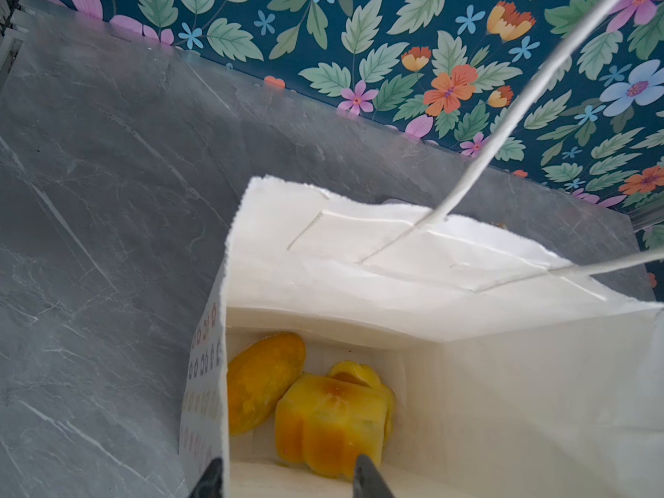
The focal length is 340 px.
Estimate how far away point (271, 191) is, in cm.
11.0
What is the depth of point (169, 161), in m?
0.399
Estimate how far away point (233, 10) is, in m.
0.426
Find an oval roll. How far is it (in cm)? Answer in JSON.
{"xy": [263, 381], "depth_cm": 30.6}
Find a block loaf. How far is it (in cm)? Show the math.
Location: (331, 422)
Edges: (275, 419), (383, 434)
Span in pixels = sqrt((383 - 275)^2 + (434 - 419)^2) = 109 px
Physical span ≈ 9.1 cm
Depth = focal length * physical span / span in pixels = 340 * 9.1 / 109 = 28.4 cm
